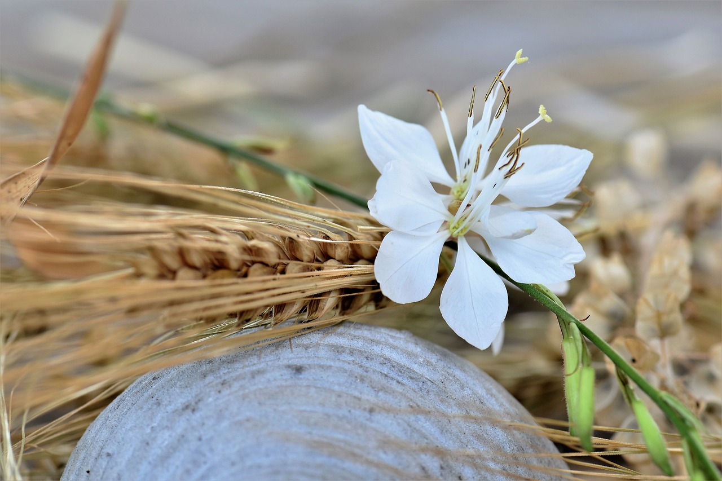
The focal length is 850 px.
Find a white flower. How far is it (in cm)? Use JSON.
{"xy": [471, 213], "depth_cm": 11.5}
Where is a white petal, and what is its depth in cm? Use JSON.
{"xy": [473, 298], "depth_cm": 11.1}
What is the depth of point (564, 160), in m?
0.118
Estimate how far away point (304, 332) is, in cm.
11.6
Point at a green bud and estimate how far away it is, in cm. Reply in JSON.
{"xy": [647, 427], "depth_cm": 10.0}
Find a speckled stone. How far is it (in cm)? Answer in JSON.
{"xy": [315, 417], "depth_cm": 10.4}
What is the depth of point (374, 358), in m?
0.113
